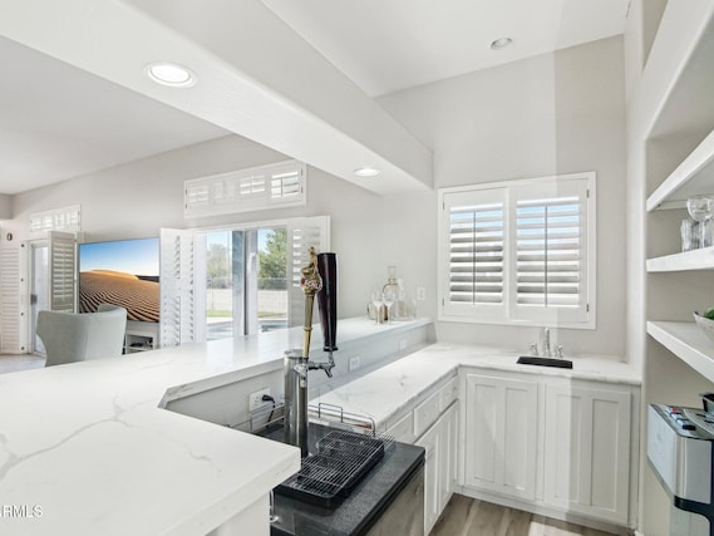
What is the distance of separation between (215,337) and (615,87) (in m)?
4.68

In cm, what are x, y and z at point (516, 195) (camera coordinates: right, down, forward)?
(124, -57, 307)

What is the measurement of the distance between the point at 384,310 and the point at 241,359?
1.67 meters

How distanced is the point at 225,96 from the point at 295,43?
1.36 ft

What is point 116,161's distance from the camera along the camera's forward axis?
539 centimetres

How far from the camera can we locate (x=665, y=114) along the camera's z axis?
177 cm

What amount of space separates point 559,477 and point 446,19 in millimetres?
2971

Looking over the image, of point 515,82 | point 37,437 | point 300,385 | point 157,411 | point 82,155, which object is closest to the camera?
point 37,437

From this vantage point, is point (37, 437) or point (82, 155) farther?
point (82, 155)

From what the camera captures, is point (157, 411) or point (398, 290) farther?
point (398, 290)

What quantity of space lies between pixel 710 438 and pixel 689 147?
1.41 metres

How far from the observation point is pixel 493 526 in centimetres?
235

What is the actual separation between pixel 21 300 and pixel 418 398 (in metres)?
7.86

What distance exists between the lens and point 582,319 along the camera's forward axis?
2.86 m

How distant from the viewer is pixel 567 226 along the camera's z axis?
2.90 m

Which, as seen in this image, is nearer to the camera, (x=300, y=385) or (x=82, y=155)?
(x=300, y=385)

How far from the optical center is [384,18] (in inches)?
102

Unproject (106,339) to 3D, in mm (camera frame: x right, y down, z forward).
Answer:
(-2168, 619, 3371)

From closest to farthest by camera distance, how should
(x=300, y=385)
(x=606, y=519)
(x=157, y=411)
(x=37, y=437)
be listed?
(x=37, y=437), (x=157, y=411), (x=300, y=385), (x=606, y=519)

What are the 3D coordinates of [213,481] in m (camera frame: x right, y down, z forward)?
(-0.27, 0.40, 0.73)

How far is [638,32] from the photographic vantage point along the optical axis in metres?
2.26

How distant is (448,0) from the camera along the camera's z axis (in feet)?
7.88

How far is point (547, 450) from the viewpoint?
240 centimetres
